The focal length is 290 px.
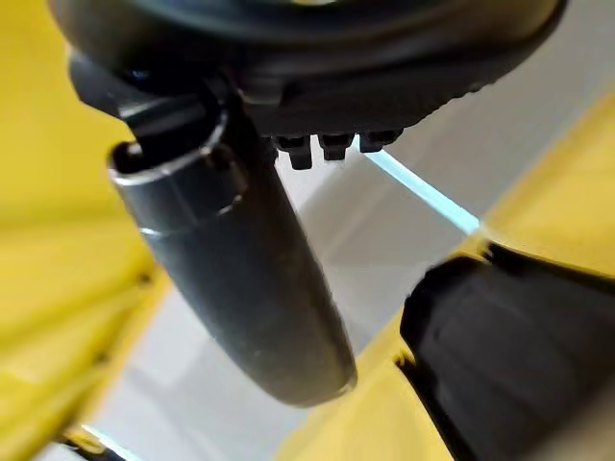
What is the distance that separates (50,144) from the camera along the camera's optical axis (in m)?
0.22

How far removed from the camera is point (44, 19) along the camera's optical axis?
0.18m

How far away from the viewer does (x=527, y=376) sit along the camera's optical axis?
0.21 meters

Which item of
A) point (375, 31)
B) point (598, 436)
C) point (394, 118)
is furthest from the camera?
point (598, 436)

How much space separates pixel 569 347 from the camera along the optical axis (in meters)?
0.21

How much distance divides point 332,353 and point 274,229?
48mm

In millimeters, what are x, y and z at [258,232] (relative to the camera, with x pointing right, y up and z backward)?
(-11, 1, -63)

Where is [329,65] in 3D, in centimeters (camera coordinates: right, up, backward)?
(0.4, 3.3, -5.6)

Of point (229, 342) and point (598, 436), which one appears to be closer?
point (229, 342)

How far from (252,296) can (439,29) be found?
0.06 m

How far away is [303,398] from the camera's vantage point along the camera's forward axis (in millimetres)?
95

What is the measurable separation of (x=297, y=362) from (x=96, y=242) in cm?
31.9

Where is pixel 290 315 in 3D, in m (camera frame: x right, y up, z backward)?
(-0.004, -0.020, -0.075)

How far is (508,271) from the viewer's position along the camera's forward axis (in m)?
0.30

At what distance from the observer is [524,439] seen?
0.19m

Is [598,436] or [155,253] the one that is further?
[598,436]

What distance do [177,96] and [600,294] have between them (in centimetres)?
30.0

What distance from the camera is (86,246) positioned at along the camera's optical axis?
304 mm

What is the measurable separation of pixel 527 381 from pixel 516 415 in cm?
2.5

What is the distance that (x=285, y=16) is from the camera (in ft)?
0.17

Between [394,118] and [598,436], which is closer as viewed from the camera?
[394,118]

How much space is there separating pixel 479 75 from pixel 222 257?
0.06 metres

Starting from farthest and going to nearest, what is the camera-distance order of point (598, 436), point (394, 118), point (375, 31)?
1. point (598, 436)
2. point (394, 118)
3. point (375, 31)
